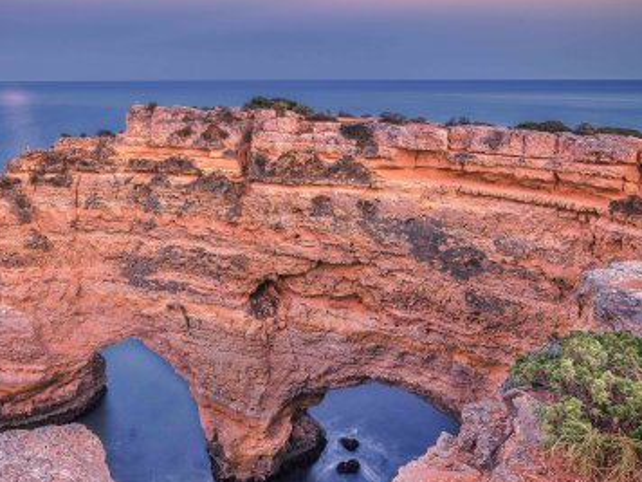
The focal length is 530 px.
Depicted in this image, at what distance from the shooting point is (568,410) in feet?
21.1

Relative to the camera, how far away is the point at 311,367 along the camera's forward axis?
58.2 feet

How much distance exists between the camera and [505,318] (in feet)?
52.3

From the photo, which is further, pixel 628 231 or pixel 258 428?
pixel 258 428

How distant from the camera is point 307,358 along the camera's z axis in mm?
17681

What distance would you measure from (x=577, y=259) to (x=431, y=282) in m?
3.72

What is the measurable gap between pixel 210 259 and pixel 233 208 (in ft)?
6.05

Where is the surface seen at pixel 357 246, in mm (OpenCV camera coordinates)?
(1031, 175, 16590)

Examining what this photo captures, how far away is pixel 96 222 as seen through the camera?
17.6m

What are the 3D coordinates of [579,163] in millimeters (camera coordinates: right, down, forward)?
(6661, -2023, 15384)

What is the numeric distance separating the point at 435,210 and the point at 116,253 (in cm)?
1055

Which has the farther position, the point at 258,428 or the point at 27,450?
the point at 258,428

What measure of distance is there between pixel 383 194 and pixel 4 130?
227 ft

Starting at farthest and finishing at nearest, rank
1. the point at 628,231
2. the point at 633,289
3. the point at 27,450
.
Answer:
the point at 628,231, the point at 633,289, the point at 27,450

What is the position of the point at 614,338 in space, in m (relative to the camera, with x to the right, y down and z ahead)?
(3.85, 1.32, 7.86)

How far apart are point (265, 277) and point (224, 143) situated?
451cm

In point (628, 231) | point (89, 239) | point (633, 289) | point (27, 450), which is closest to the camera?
point (27, 450)

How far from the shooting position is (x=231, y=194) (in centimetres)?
1687

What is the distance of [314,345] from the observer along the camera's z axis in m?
17.6

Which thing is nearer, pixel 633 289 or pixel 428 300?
pixel 633 289

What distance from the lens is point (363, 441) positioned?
71.6ft

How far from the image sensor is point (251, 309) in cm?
1721

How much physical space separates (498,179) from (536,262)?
8.24 feet
